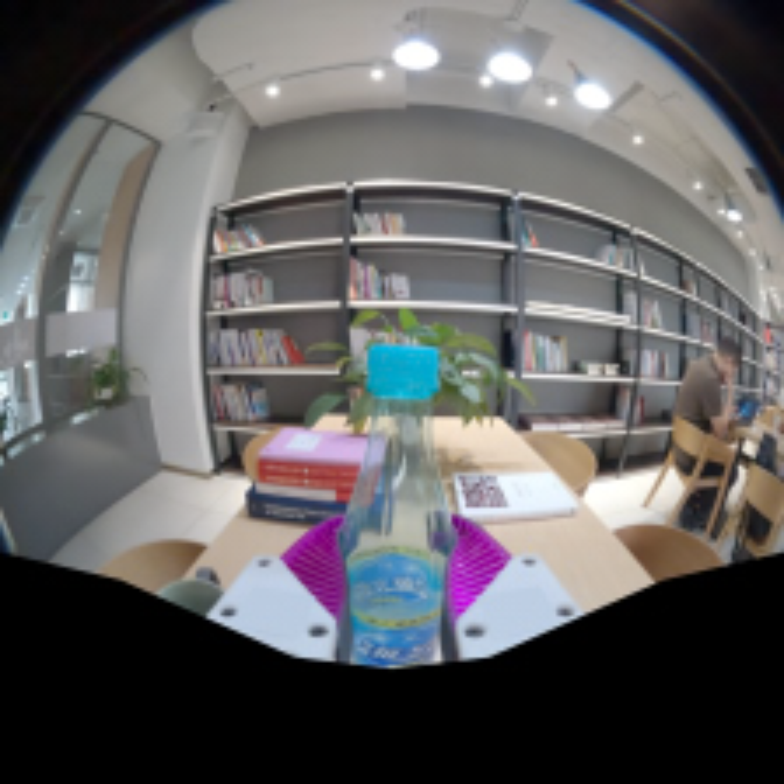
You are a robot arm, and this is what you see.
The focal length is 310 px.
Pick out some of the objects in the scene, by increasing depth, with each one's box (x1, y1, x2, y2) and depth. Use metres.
dark blue book: [245, 486, 346, 522]; 0.468 m
white book: [455, 472, 578, 522]; 0.540 m
wooden chair: [522, 430, 598, 497]; 0.890 m

